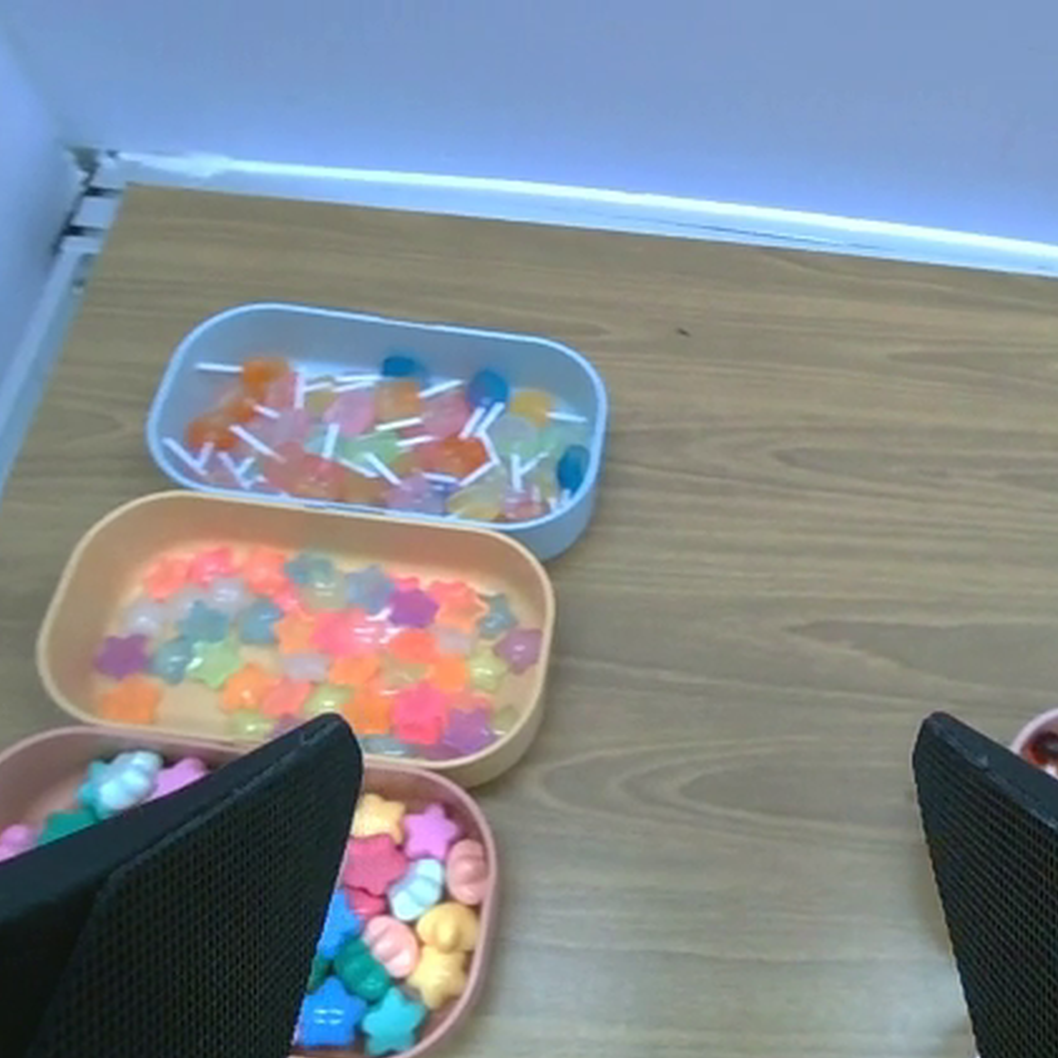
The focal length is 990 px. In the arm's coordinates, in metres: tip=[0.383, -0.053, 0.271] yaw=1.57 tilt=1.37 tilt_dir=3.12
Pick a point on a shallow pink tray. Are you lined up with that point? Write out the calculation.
Shallow pink tray: pixel (31, 780)
Where the gripper would land, going straight down: (593, 978)
Gap right in the picture ≈ -0.211 m
Gap up in the picture ≈ 0.062 m
Picture right, in the arm's axes = (cos(yaw), sin(yaw)) = (cos(1.57), sin(1.57)) = (0.001, 1.000)
Picture up, in the arm's axes = (-sin(yaw), cos(yaw)) = (-1.000, 0.001)
Move = gap right × picture right + gap up × picture up = -0.211 × (0.001, 1.000) + 0.062 × (-1.000, 0.001) = (-0.062, -0.211) m
Target = tip + move = (0.383, -0.053) + (-0.062, -0.211) = (0.321, -0.264) m
Distance to move = √((-0.062)² + (-0.211)²) = 0.220 m
Lined up (within 0.02 m)? 0.220 ≥ 0.02, so no
